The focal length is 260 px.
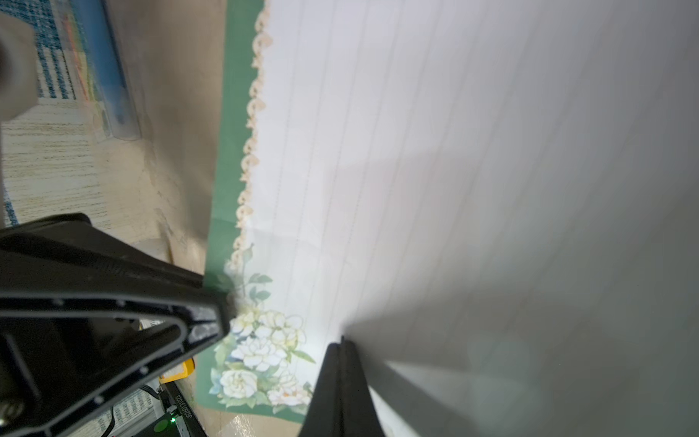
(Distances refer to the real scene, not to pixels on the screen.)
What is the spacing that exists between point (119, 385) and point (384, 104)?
0.124 meters

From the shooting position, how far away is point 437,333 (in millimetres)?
73

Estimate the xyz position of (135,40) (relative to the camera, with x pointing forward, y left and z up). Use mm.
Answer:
(160, 138, 108)

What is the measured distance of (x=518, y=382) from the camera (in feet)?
0.205

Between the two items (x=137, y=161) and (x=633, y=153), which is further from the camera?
(x=137, y=161)

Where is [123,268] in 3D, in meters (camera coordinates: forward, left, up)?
(0.094, 0.084, -0.017)

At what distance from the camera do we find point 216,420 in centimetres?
25.1

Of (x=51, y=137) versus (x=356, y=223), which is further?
(x=51, y=137)

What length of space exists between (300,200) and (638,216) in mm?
76

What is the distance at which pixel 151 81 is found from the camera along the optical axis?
0.158 m

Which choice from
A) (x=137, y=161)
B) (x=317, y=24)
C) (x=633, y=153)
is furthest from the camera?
(x=137, y=161)

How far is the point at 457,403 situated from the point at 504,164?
63mm

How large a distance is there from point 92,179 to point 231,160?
55.9 cm

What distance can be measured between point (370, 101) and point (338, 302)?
2.48 inches

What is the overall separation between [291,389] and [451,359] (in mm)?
74

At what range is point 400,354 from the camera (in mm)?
83

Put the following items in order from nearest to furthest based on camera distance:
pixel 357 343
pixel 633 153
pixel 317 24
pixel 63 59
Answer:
pixel 633 153
pixel 317 24
pixel 357 343
pixel 63 59

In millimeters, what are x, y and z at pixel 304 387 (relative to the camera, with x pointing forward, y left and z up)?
(111, 20, -68)

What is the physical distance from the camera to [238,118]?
0.084 m

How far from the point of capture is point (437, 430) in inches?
3.21

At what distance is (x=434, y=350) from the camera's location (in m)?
0.075

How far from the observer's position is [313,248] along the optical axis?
90 mm

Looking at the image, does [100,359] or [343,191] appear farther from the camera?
[100,359]
